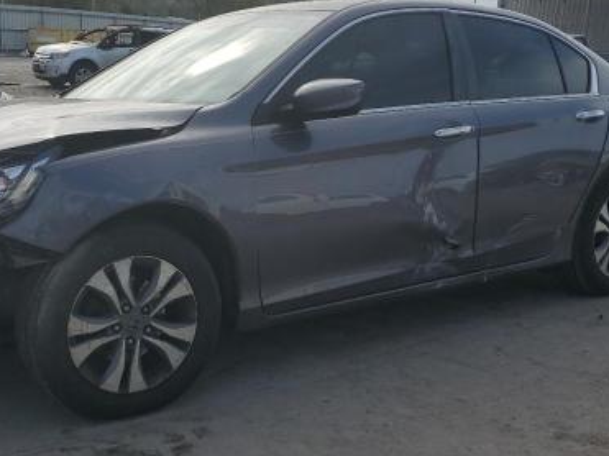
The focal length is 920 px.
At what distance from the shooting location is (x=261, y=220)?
3818mm

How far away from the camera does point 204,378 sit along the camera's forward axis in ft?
13.3

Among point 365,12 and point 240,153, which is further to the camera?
point 365,12

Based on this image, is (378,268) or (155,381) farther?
(378,268)

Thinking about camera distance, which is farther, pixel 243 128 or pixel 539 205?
pixel 539 205

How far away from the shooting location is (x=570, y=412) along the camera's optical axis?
3889mm

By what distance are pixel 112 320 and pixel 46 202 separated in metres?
0.52

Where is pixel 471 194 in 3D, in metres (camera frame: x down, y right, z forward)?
(-0.17, 0.83, 4.67)

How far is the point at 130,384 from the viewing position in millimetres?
3500

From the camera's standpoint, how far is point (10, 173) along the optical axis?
326 cm

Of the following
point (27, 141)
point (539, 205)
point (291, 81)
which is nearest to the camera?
point (27, 141)

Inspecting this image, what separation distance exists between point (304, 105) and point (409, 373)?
1.33m

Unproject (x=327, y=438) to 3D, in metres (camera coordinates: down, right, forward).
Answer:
(0.80, 0.09, 3.51)

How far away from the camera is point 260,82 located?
3.97 metres

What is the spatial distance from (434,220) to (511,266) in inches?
30.1

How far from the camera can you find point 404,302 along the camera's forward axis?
5401mm

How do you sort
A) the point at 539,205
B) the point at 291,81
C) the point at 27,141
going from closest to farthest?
the point at 27,141 → the point at 291,81 → the point at 539,205

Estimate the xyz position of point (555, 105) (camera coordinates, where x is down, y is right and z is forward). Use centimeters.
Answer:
(-68, 138, 522)

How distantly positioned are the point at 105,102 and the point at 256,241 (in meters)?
1.09

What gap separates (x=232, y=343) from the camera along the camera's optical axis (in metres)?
4.58

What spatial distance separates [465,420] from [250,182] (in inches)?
50.6

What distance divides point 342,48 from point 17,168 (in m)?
1.70

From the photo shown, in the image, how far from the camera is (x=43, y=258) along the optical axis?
10.6 feet
